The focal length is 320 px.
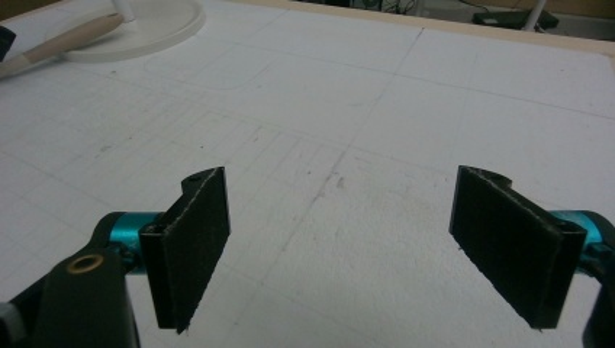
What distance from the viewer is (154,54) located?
1.273 ft

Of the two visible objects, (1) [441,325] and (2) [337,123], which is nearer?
(1) [441,325]

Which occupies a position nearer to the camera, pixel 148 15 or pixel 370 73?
pixel 370 73

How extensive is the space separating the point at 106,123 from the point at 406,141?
0.883 ft

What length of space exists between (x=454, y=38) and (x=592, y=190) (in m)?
0.244

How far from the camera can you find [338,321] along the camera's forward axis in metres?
0.160

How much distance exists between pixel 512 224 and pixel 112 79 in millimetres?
400

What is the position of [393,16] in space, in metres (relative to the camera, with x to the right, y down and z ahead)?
(0.124, -0.225, 0.450)

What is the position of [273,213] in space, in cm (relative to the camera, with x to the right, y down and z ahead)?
(-2.2, 2.7, 20.9)

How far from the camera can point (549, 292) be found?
0.068 metres

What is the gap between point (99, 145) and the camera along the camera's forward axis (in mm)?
268

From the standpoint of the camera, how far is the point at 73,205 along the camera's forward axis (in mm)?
223

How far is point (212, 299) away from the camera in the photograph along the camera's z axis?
0.171 meters

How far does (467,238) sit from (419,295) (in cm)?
8.5

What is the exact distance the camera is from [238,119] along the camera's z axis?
0.931 ft

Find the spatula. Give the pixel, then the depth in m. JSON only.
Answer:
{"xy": [65, 39], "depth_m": 0.371}

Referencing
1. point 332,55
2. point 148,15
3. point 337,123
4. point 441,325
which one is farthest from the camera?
point 148,15

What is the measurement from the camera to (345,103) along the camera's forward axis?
11.58 inches
